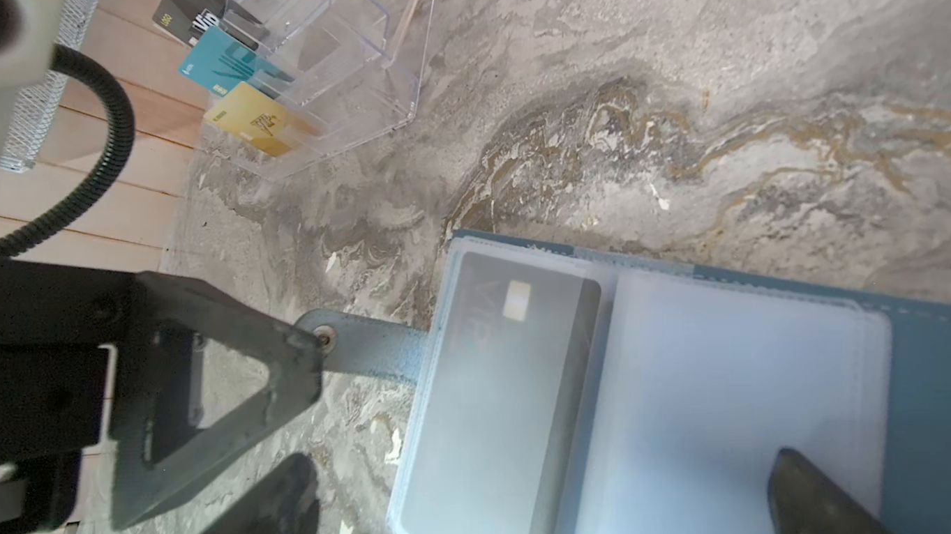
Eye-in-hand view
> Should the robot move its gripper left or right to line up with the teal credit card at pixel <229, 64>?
Left.
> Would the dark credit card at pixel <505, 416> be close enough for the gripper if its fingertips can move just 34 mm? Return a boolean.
False
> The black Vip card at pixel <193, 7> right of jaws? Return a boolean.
False
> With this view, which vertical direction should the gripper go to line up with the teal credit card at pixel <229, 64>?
Up.
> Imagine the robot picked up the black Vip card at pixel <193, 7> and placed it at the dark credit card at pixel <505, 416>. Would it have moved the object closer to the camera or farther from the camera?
Closer.
